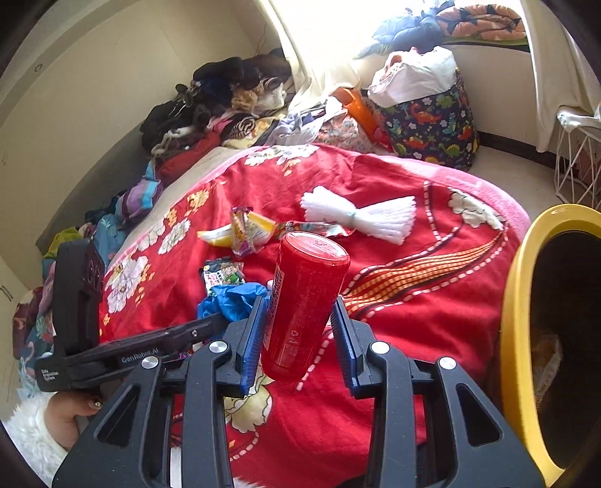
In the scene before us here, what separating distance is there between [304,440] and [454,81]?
1.239m

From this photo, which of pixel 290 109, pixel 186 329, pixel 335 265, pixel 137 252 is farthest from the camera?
pixel 290 109

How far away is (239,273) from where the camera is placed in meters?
0.262

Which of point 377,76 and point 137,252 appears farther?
point 377,76

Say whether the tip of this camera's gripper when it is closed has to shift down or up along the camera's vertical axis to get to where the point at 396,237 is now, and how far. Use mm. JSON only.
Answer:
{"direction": "up", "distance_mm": 46}

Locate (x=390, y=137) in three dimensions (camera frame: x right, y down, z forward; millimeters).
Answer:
(508, -608, 1106)

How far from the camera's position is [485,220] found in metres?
0.185

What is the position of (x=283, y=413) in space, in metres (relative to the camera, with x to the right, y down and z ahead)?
(-0.012, 0.128, 0.142)

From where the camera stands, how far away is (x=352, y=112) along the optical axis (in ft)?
4.245

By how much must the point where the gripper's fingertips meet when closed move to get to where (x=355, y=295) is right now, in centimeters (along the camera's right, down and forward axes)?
(5.1, 0.9, 7.6)

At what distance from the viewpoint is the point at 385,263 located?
21.1cm

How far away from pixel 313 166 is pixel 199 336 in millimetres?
324

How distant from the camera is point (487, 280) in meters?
0.154

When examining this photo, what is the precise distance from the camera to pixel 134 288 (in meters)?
0.410

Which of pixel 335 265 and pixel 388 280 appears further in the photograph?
pixel 388 280

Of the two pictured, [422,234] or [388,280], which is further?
[422,234]

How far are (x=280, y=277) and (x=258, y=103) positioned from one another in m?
1.729

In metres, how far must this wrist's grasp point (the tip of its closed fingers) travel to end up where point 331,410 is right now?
0.087

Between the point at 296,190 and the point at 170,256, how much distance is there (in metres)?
0.296

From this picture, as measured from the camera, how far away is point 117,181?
5.024 ft

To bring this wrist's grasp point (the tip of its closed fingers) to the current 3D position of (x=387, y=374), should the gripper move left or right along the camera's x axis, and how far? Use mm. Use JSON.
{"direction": "right", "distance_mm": 28}

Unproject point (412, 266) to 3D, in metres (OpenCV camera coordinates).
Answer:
(0.102, 0.018, 0.191)

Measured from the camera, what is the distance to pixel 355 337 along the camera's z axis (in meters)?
0.085

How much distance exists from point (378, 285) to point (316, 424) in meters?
0.128

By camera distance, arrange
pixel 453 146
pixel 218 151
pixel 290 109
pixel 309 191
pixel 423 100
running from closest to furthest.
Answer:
pixel 309 191 < pixel 423 100 < pixel 453 146 < pixel 218 151 < pixel 290 109

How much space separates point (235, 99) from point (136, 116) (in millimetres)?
1191

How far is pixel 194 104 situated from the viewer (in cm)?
136.1
